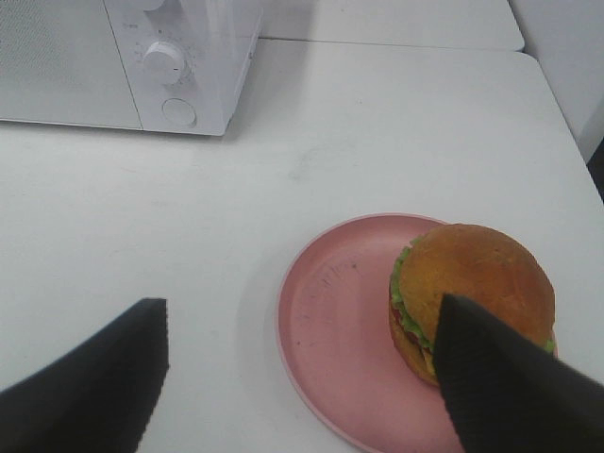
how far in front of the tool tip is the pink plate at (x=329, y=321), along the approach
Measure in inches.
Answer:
9.1 in
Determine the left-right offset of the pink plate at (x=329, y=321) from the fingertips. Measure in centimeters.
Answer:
Right by 2.8 cm
